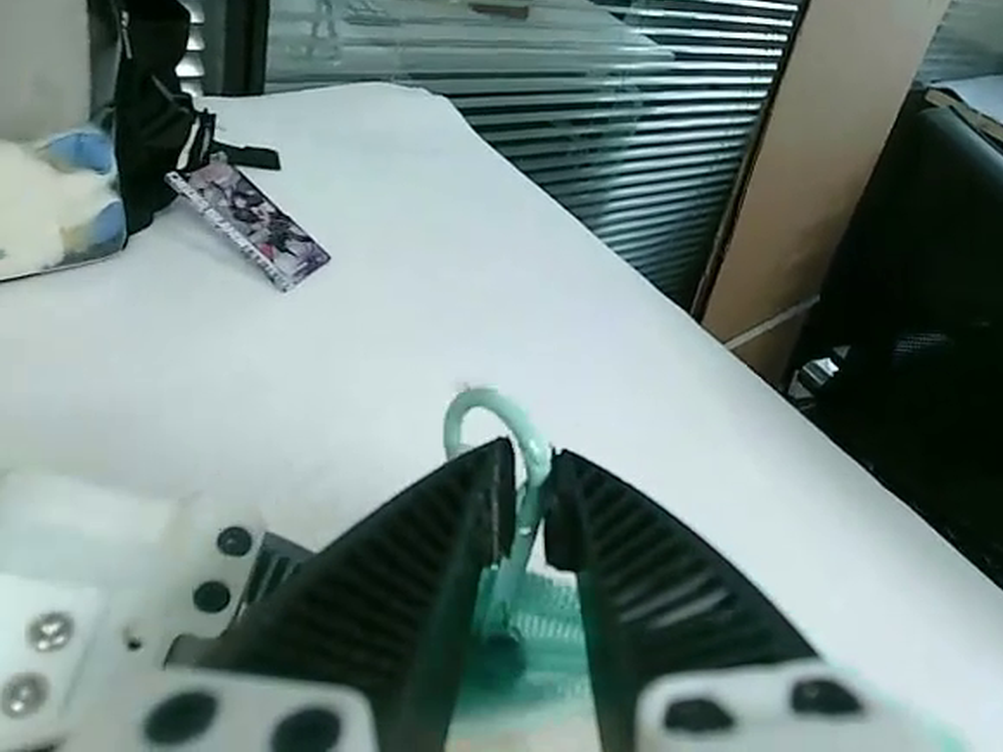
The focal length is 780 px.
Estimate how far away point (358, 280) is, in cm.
54.3
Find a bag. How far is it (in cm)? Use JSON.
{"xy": [71, 94], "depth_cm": 42.1}
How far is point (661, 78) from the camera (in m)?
1.15
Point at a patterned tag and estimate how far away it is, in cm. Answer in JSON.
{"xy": [249, 220], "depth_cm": 52.8}
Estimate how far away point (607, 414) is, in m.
0.51
